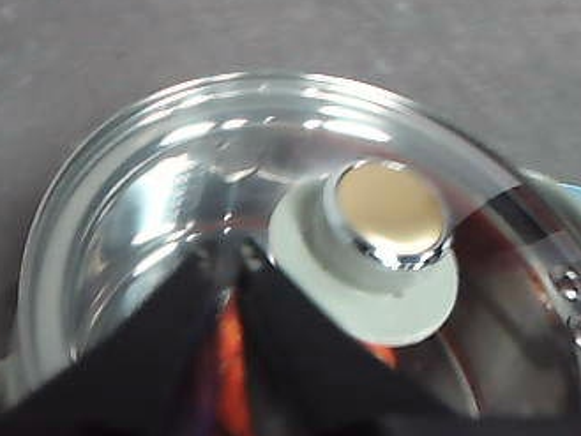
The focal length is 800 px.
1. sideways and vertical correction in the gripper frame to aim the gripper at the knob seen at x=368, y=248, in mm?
right: 44 / down: 60
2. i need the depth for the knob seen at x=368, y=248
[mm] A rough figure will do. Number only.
254
